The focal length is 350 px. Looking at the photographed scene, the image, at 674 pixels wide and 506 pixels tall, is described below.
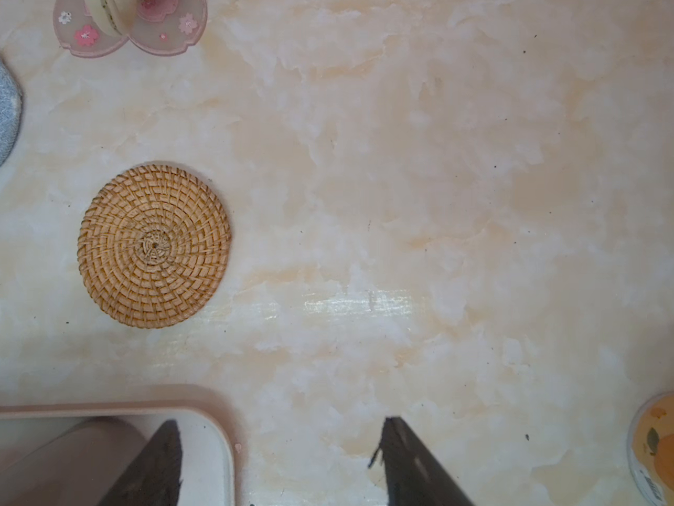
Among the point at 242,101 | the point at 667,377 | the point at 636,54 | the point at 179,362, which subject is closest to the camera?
the point at 179,362

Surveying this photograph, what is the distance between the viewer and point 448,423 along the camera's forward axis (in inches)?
9.90

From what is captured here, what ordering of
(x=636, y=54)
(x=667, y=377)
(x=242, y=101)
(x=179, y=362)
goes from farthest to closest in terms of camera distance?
(x=636, y=54) > (x=667, y=377) > (x=242, y=101) > (x=179, y=362)

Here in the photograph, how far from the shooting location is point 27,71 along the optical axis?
23.1 centimetres

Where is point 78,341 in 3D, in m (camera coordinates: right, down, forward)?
(-0.179, 0.058, 0.222)

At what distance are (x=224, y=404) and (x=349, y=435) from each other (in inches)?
3.32

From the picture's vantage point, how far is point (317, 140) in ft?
0.842

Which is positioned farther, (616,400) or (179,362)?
(616,400)

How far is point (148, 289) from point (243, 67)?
0.168 meters

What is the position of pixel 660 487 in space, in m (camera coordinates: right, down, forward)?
(0.186, 0.129, 0.249)

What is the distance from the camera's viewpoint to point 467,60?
278mm

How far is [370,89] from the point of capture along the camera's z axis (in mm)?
266

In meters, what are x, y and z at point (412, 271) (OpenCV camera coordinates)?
(0.050, 0.011, 0.258)

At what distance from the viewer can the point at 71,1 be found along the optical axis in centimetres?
24.0

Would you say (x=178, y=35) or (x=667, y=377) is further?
(x=667, y=377)

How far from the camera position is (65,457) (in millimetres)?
167

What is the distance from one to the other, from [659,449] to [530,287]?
10.6 centimetres

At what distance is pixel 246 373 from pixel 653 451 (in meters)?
0.250

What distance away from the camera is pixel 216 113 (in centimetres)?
24.8

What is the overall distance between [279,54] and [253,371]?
21.8 cm

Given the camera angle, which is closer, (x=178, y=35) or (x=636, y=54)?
(x=178, y=35)

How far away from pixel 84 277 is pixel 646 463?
1.230 feet

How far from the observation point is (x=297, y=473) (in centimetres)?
23.5
